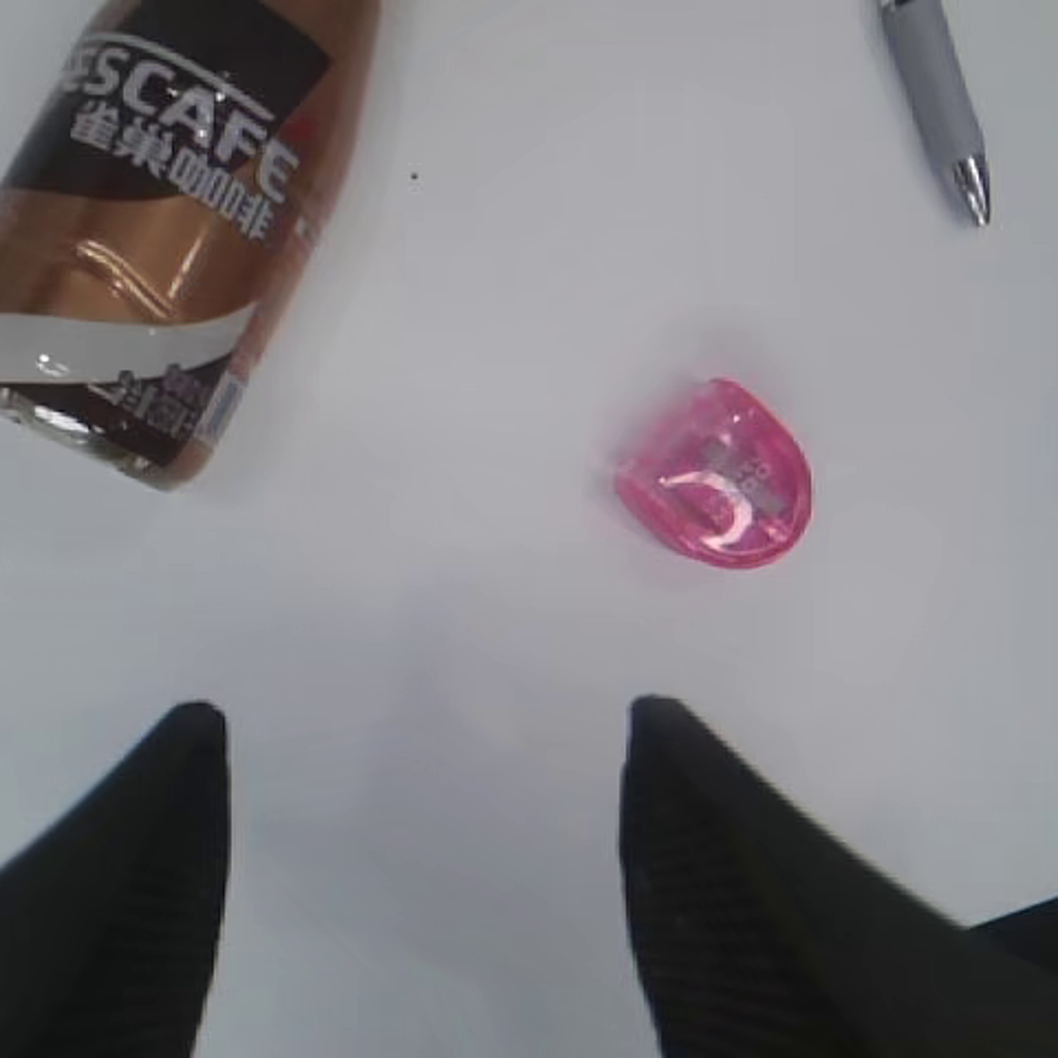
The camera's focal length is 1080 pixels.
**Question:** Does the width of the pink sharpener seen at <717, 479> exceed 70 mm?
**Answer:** No.

